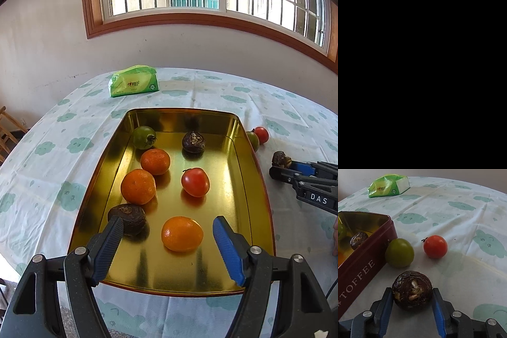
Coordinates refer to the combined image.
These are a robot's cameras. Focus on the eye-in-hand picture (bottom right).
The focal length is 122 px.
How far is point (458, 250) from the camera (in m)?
0.165
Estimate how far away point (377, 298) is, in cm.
13.5
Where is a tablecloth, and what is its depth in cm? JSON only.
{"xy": [480, 220], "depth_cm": 20.7}
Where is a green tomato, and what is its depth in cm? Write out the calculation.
Pixel: (399, 253)
Edges: (394, 268), (405, 239)
Apparent span = √((405 - 394)² + (268 - 239)²) = 31 px
Real span ≈ 3.7 cm
Depth = focal length × real span / apparent span = 122 × 3.7 / 31 = 14.6 cm
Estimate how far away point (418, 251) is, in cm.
17.6
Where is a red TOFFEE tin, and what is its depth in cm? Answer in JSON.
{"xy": [348, 283], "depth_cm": 12.0}
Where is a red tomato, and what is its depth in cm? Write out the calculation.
Pixel: (435, 246)
Edges: (431, 235), (439, 258)
Apparent span = √((439 - 431)² + (258 - 235)²) = 24 px
Real span ≈ 3.1 cm
Depth = focal length × real span / apparent span = 122 × 3.1 / 24 = 15.8 cm
